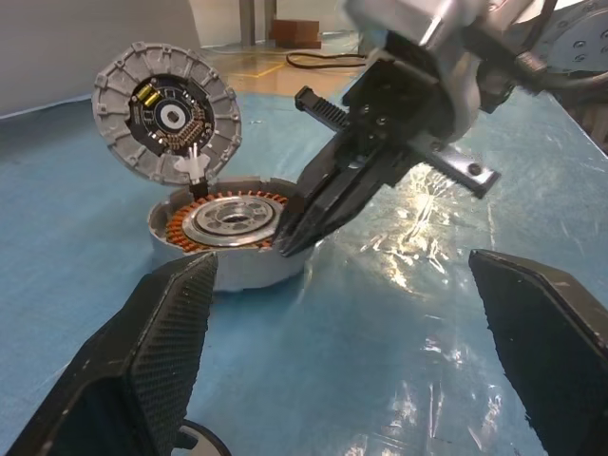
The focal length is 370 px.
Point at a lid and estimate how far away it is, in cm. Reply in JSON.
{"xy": [167, 116], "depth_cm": 22.0}
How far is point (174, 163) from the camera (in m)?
0.226
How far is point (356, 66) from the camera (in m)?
0.764
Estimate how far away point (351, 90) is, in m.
0.169
